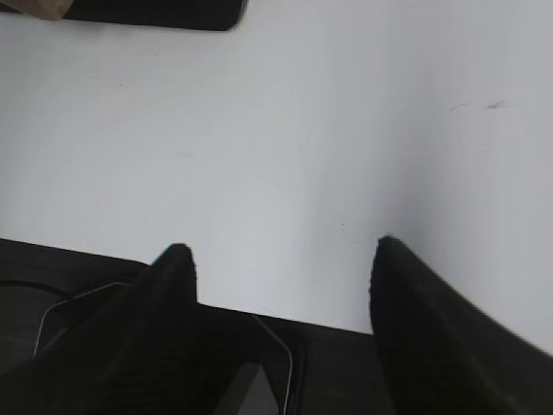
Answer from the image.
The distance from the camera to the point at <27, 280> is 1218mm.
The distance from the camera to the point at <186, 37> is 383mm.
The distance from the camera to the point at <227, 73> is 378mm.
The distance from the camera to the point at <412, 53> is 363mm.
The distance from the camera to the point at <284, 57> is 374mm.
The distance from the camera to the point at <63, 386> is 66mm.
